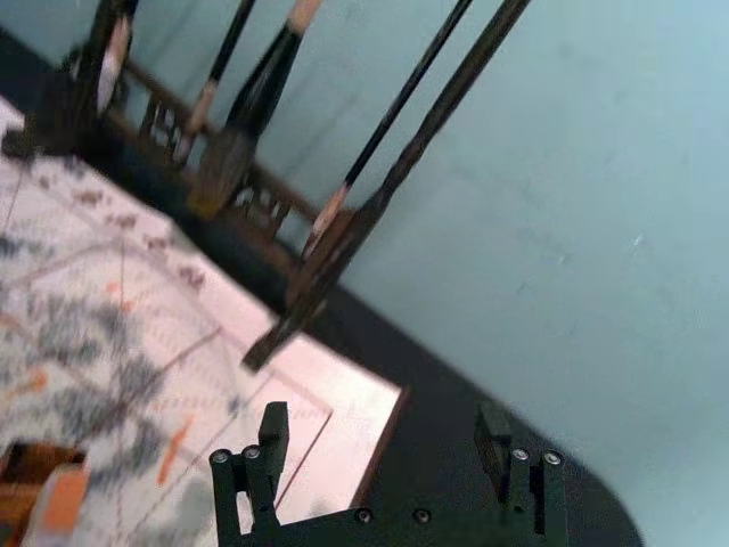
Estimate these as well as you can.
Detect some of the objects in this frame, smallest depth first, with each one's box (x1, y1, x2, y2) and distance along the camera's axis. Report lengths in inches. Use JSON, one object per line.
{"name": "white patterned board", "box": [0, 156, 400, 546], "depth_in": 10.5}
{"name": "paint brush", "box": [188, 0, 321, 218], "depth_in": 11.6}
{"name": "paint brush", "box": [174, 0, 255, 163], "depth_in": 12.2}
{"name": "dark wooden brush rack", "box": [104, 59, 352, 304], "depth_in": 13.2}

